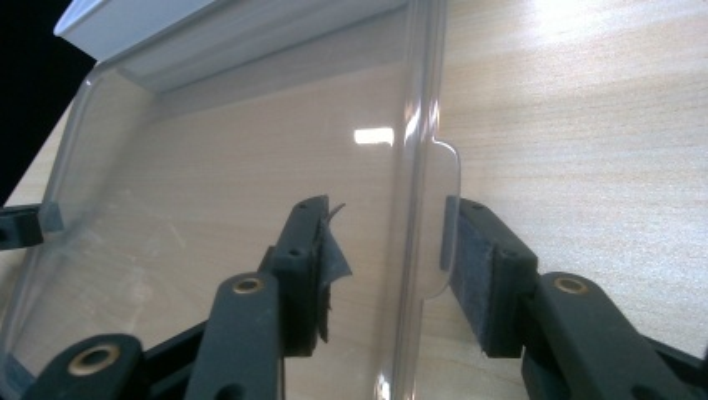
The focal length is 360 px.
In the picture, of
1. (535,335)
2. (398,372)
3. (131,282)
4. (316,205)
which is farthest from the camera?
(131,282)

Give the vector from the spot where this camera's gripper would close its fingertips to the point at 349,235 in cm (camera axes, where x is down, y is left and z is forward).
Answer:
(0.8, 1.0, 3.8)

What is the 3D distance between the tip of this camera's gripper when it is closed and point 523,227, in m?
0.046

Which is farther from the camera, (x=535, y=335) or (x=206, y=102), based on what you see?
(x=206, y=102)

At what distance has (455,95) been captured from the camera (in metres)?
0.153

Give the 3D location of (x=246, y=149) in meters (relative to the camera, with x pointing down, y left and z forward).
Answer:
(-0.030, 0.063, 0.213)

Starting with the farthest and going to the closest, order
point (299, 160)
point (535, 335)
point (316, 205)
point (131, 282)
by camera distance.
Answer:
point (131, 282)
point (299, 160)
point (316, 205)
point (535, 335)

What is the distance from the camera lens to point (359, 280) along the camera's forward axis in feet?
0.457

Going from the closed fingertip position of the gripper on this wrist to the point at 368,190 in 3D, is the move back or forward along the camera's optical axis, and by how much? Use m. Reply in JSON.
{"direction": "forward", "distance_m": 0.042}

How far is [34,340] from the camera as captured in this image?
0.253 meters

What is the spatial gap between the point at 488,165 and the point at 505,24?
69 mm

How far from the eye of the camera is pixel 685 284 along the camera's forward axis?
0.299ft

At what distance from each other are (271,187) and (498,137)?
0.111 metres

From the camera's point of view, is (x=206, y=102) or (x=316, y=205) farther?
(x=206, y=102)

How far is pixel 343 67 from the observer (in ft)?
0.650

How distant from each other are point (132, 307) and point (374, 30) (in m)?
0.210

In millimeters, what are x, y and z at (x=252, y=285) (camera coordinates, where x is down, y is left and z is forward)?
(17, 19, 70)

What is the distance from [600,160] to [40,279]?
15.11 inches

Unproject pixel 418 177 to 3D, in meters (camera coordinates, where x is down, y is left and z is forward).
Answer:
(-0.008, -0.024, 0.136)

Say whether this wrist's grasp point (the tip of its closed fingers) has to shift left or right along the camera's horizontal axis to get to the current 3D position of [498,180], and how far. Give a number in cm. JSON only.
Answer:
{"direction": "right", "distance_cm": 4.2}

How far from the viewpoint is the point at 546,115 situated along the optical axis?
0.128 metres

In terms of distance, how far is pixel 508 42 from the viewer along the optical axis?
150 mm

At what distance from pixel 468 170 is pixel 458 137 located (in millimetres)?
18

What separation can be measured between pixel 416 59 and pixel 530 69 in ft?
0.176

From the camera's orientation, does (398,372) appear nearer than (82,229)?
Yes

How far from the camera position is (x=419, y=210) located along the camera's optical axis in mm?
126

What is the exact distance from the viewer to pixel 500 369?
9.0 centimetres
